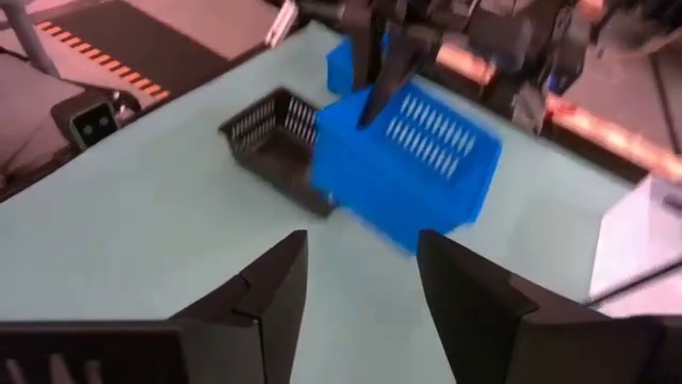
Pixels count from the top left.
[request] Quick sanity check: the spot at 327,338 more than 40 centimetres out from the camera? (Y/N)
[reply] N
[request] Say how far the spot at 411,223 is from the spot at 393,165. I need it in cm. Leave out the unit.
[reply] 4.1
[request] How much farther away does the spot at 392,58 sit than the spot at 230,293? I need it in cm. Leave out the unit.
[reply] 18.5
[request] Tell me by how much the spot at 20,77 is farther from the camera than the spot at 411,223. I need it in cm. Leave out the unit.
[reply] 47.9
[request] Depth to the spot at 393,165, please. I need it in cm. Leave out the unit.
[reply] 20.3
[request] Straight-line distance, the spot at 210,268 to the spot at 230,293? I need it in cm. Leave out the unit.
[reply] 28.0
